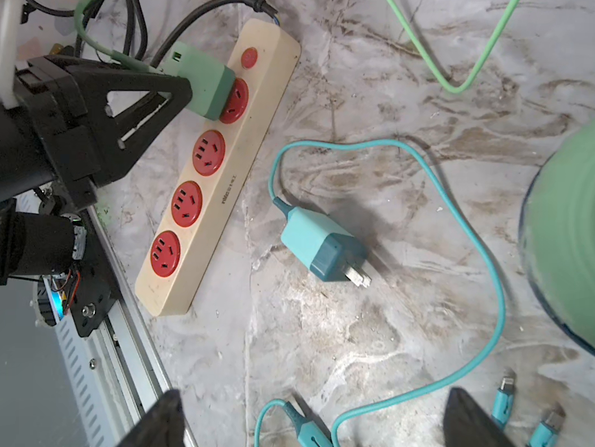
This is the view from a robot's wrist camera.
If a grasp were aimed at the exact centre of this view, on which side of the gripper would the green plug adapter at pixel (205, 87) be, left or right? left
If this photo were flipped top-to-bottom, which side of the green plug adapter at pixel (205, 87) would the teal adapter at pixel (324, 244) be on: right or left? right
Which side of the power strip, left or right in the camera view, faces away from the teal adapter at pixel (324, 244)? left
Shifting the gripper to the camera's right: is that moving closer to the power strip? no
